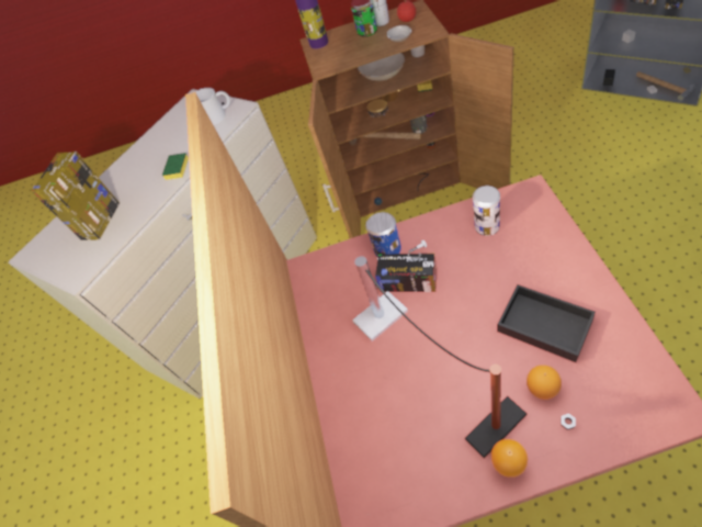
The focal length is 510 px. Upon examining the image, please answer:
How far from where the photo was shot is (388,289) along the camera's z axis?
1257mm

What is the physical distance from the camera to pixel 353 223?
2242 mm

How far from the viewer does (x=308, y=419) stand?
39.72 inches

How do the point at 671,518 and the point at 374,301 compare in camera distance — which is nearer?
the point at 374,301

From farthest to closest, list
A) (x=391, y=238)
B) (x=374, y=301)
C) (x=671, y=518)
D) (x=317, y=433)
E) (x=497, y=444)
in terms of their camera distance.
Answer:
1. (x=671, y=518)
2. (x=391, y=238)
3. (x=374, y=301)
4. (x=317, y=433)
5. (x=497, y=444)

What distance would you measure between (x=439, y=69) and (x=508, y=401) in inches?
56.02

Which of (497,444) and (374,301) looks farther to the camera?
(374,301)

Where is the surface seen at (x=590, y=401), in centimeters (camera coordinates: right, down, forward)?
(48.3, 27.8, 99.9)

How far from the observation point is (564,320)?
111.1 centimetres

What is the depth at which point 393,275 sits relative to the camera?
1205mm

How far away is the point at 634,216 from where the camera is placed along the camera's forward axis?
2098 mm

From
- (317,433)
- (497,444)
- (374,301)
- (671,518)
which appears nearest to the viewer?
(497,444)

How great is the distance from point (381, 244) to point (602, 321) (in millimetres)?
541

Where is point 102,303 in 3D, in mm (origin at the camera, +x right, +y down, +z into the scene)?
(-720, 117, 1549)

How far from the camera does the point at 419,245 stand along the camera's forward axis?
1316 mm

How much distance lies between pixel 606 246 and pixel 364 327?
1.34m

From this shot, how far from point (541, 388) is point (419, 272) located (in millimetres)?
373

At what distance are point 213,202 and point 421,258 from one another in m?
0.54

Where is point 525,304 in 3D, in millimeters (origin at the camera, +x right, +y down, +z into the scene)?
(404, 95, 1156)

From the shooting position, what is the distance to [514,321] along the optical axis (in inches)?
44.81

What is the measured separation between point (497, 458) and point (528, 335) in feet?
0.90

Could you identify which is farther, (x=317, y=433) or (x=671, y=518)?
(x=671, y=518)

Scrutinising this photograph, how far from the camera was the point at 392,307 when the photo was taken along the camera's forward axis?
122.1 cm
